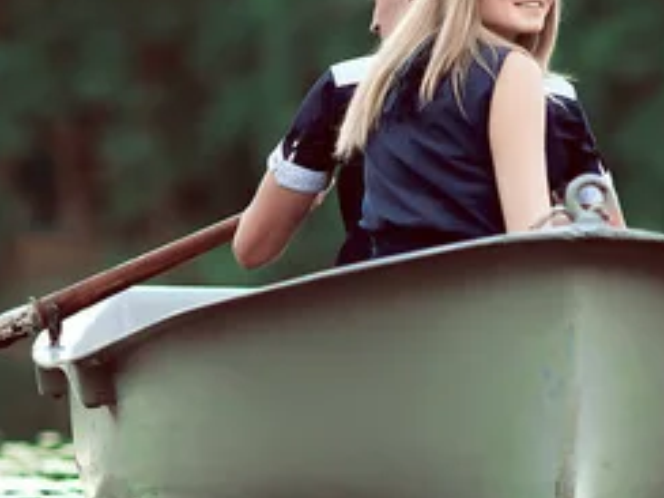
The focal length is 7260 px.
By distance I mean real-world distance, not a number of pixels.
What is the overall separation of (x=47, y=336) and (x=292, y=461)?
9.74 feet

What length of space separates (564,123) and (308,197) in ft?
3.24

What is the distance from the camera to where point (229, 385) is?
51.8 ft

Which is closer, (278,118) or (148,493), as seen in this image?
(148,493)

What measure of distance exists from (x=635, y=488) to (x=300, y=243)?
61.4 m

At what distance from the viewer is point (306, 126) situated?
1649 cm

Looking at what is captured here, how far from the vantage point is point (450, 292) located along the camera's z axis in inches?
583

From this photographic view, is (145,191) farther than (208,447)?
Yes

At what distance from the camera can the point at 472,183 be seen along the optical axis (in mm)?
15484

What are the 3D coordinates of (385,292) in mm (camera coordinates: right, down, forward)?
(109, 90, 14929)

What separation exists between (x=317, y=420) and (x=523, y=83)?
3.02 feet

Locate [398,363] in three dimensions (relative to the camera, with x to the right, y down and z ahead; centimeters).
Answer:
(14, 24, 1519)

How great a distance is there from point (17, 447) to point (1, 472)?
353 centimetres

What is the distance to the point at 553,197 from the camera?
15.9m

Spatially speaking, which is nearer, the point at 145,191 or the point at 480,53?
the point at 480,53

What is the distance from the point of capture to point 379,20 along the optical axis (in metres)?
18.1

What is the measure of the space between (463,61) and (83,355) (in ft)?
5.05

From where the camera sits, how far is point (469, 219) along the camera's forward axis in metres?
15.5

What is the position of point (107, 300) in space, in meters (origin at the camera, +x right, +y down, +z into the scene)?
(-0.61, 0.14, 19.81)

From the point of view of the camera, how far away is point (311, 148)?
1653 centimetres

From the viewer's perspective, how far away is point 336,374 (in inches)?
605
